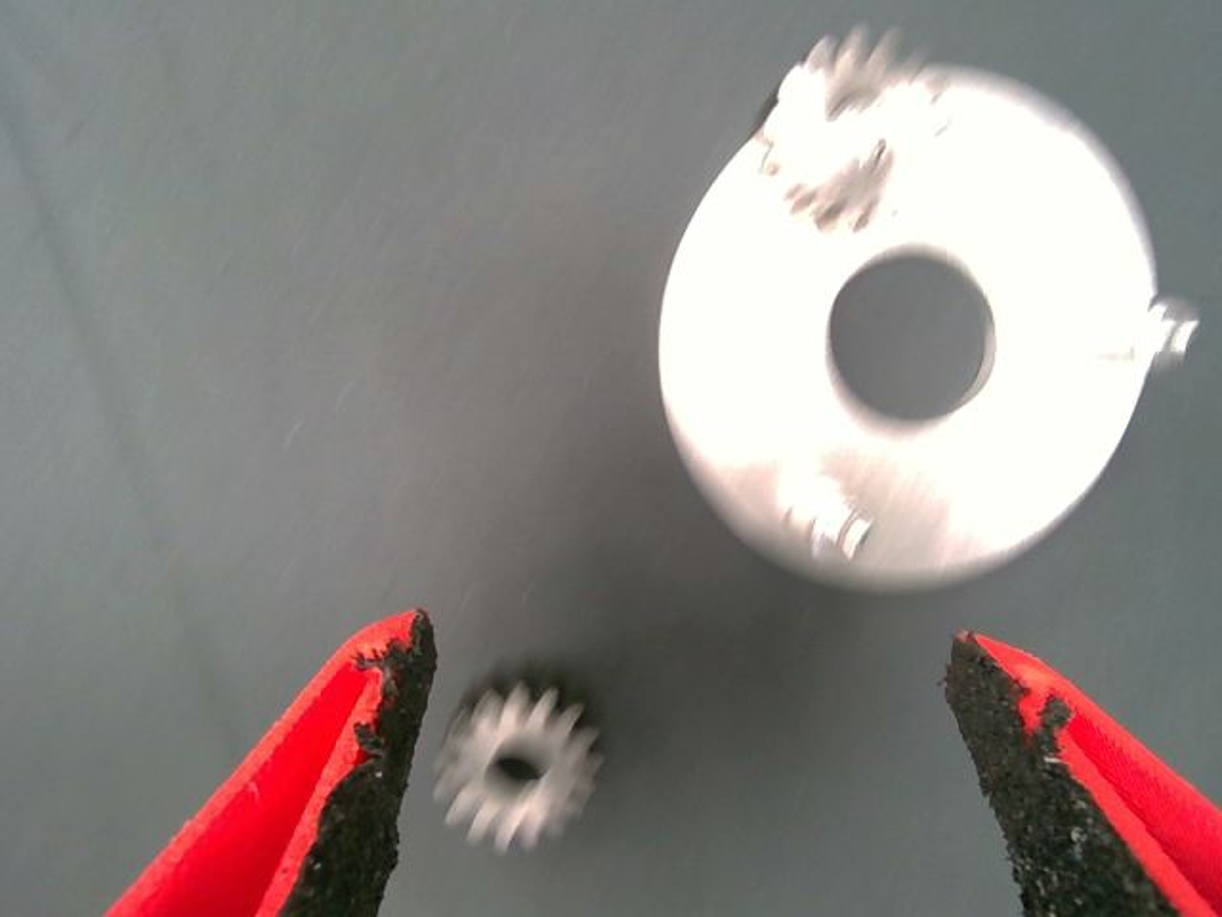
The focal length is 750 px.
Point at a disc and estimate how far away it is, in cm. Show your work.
Location: (743, 402)
Edges: (759, 549), (1056, 108)
Apparent size = √((1056 − 759)² + (549 − 108)²) = 532 px
Real size ≈ 14.2 cm
Depth = focal length × real size / apparent size = 750 × 14.2 / 532 = 20.0 cm
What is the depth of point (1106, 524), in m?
0.21
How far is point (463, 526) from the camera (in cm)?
20.7
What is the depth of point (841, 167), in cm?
19.4
